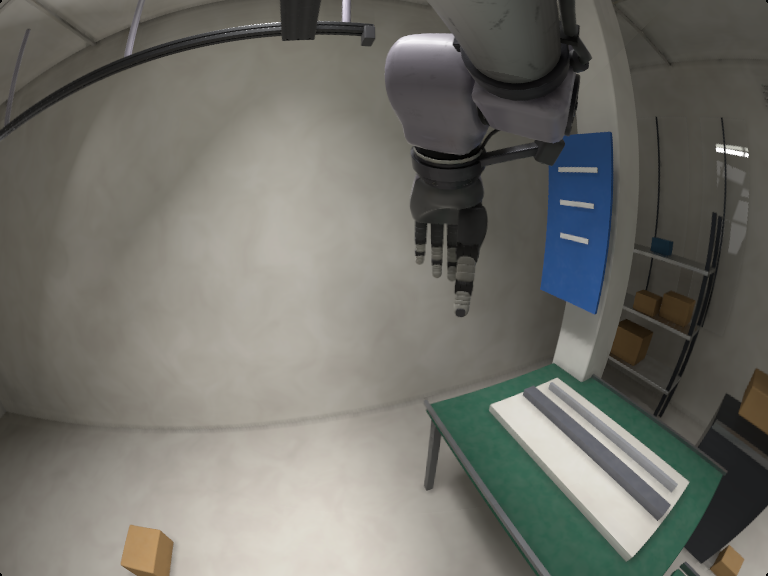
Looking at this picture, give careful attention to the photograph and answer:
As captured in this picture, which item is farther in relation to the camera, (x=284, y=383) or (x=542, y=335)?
(x=542, y=335)

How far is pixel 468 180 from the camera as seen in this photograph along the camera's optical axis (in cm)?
21.8

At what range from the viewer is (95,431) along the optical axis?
1565 mm

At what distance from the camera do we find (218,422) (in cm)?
201.9

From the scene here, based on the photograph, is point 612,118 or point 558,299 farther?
point 558,299

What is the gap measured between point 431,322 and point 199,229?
73.00 inches

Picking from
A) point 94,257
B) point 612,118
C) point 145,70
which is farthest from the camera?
point 94,257

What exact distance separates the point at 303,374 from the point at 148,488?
1648 millimetres

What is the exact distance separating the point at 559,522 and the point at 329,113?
2.387 meters

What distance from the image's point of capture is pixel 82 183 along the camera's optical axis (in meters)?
1.158

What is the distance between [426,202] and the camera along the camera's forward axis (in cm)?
25.5

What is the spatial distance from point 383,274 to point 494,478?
1.489m

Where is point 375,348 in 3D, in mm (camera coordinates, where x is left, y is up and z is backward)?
(66, -472, -2214)

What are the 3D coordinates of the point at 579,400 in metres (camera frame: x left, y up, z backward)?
(-1.028, -0.591, -1.192)

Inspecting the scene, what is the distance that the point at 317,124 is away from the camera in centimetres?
160.7

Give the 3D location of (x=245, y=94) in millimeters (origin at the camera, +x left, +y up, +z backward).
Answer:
(885, 1237, -1403)

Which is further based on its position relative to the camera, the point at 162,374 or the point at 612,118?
the point at 162,374

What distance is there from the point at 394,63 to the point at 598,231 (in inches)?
52.06

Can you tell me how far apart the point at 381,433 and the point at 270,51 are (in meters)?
2.923

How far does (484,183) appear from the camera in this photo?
2.056 m

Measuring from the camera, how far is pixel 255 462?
5.737 feet

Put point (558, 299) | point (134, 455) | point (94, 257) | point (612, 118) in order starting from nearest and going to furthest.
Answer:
point (612, 118)
point (94, 257)
point (134, 455)
point (558, 299)

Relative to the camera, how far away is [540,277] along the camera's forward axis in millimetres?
2515
